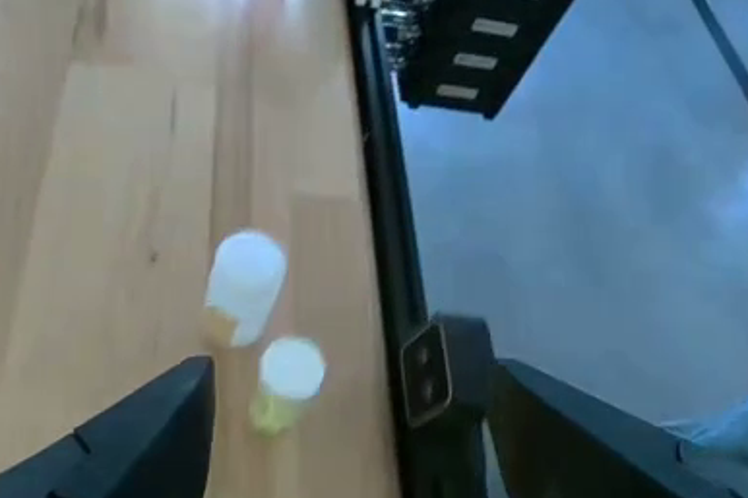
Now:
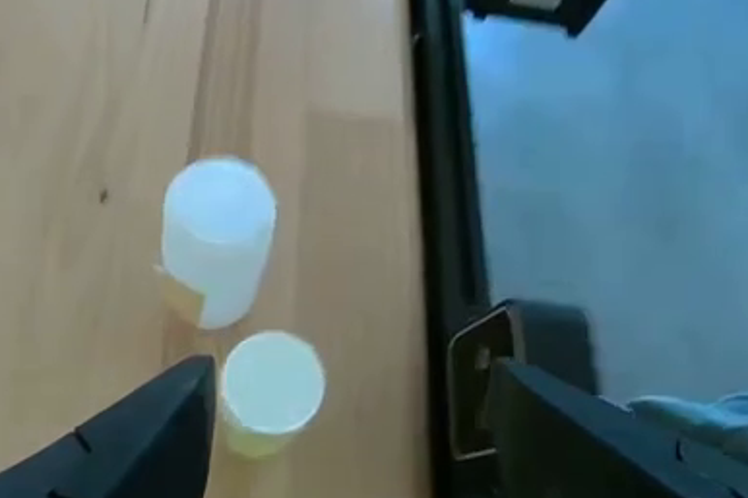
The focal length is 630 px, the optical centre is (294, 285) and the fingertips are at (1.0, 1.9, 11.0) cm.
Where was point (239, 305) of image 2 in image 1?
[257, 330]
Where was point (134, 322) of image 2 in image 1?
[181, 346]
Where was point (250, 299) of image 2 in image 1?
[263, 326]
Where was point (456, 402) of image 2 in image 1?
[408, 388]
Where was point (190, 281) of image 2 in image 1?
[229, 312]
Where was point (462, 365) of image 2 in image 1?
[410, 363]
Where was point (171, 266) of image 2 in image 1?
[217, 301]
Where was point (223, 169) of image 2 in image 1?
[249, 238]
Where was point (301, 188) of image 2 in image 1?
[292, 250]
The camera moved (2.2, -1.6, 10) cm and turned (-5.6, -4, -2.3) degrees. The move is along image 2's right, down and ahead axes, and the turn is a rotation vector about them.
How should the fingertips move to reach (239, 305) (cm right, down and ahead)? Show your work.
Same point in image 1: (257, 330)
Lens distortion: small
With the camera's turn undone = (257, 330) rotated by (5.6, 4, 2.3) degrees = (301, 268)
Parallax in x = 301 − 239 = 62 px
Pixels from centre = 301 − 294 = 7 px
Depth = (focal length × move right − pixels from centre × move ahead) / parallax = (630 × 2.2 − 7 × 10) / 62 = (1386 − 70) / 62 = 1316 / 62 = 21.2 cm
Right of the camera = (x − centre x) × depth / focal length = (239 − 294) × 21.2 / 630 = -1.9 cm
Down from the camera = (y − centre y) × depth / focal length = (305 − 285) × 21.2 / 630 = 0.7 cm
From the fingertips = (right, down, depth) − fingertips = (-1.9, 0.7, 21.2) − (1.0, 1.9, 11.0) = (-2.9, -1.2, 10.2) cm
Between the fingers? no
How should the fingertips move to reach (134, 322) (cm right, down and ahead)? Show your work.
Same point in image 1: (181, 346)
Lens distortion: small
With the camera's turn undone = (181, 346) rotated by (5.6, 4, 2.3) degrees = (225, 280)
Parallax in x = 225 − 134 = 91 px
Pixels from centre = 225 − 294 = -69 px
Depth = (focal length × move right − pixels from centre × move ahead) / parallax = (630 × 2.2 − (-69) × 10) / 91 = (1386 − (-690)) / 91 = 2076 / 91 = 22.8 cm
Right of the camera = (x − centre x) × depth / focal length = (134 − 294) × 22.8 / 630 = -5.8 cm
Down from the camera = (y − centre y) × depth / focal length = (322 − 285) × 22.8 / 630 = 1.3 cm
From the fingertips = (right, down, depth) − fingertips = (-5.8, 1.3, 22.8) − (1.0, 1.9, 11.0) = (-6.8, -0.6, 11.8) cm
Between the fingers? no
